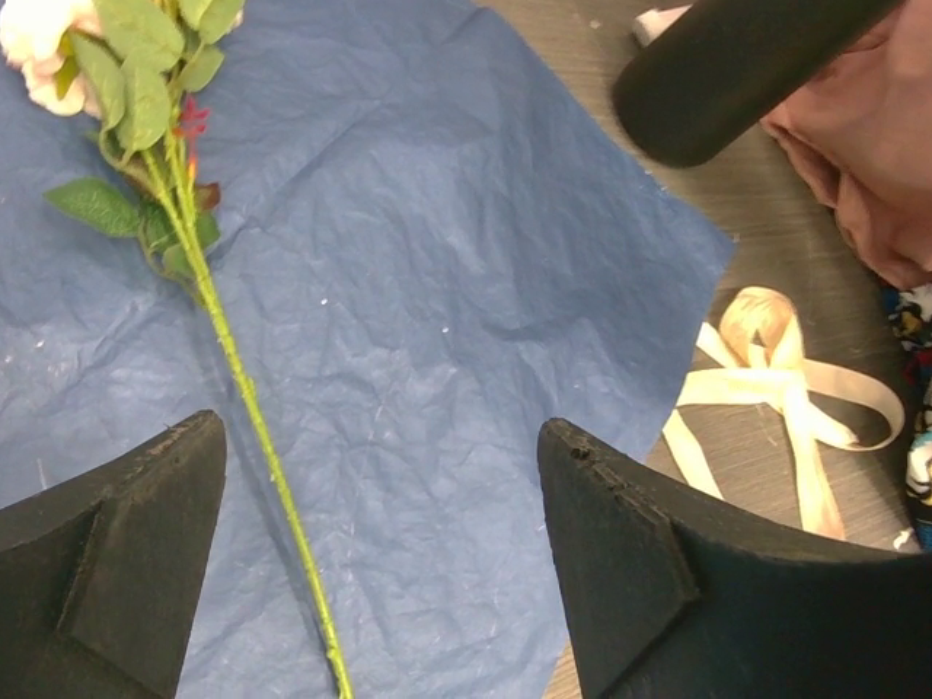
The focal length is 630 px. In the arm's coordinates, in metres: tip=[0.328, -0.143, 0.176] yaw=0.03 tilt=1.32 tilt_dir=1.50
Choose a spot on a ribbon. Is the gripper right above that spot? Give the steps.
Ribbon: pixel (765, 374)
Going straight down, the gripper lands at: (252, 529)
Error right in the image ≈ 0.323 m
Error up in the image ≈ 0.113 m
Image right, in the arm's axes = (cos(yaw), sin(yaw)) = (cos(0.03), sin(0.03)) = (1.000, 0.030)
Image up, in the arm's axes = (-sin(yaw), cos(yaw)) = (-0.030, 1.000)
Move = error right × image right + error up × image up = 0.323 × (1.000, 0.030) + 0.113 × (-0.030, 1.000) = (0.320, 0.123) m
New position = tip + move = (0.328, -0.143) + (0.320, 0.123) = (0.648, -0.020) m
Length of the move = √(0.320² + 0.123²) = 0.343 m
Lined up (within 0.02 m)? 0.343 ≥ 0.02, so no
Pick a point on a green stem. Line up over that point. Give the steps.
Green stem: pixel (182, 214)
Going straight down, the gripper lands at: (252, 529)
Error right in the image ≈ -0.051 m
Error up in the image ≈ 0.136 m
Image right, in the arm's axes = (cos(yaw), sin(yaw)) = (cos(0.03), sin(0.03)) = (1.000, 0.030)
Image up, in the arm's axes = (-sin(yaw), cos(yaw)) = (-0.030, 1.000)
Move = error right × image right + error up × image up = -0.051 × (1.000, 0.030) + 0.136 × (-0.030, 1.000) = (-0.055, 0.134) m
New position = tip + move = (0.328, -0.143) + (-0.055, 0.134) = (0.273, -0.009) m
Length of the move = √((-0.055)² + 0.134²) = 0.145 m
Lined up already (within 0.02 m)? 0.145 ≥ 0.02, so no
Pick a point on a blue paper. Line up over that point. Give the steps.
Blue paper: pixel (465, 270)
Going straight down, the gripper lands at: (252, 529)
Error right in the image ≈ 0.111 m
Error up in the image ≈ 0.156 m
Image right, in the arm's axes = (cos(yaw), sin(yaw)) = (cos(0.03), sin(0.03)) = (1.000, 0.030)
Image up, in the arm's axes = (-sin(yaw), cos(yaw)) = (-0.030, 1.000)
Move = error right × image right + error up × image up = 0.111 × (1.000, 0.030) + 0.156 × (-0.030, 1.000) = (0.106, 0.159) m
New position = tip + move = (0.328, -0.143) + (0.106, 0.159) = (0.434, 0.016) m
Length of the move = √(0.106² + 0.159²) = 0.191 m
Lined up already (within 0.02 m)? 0.191 ≥ 0.02, so no
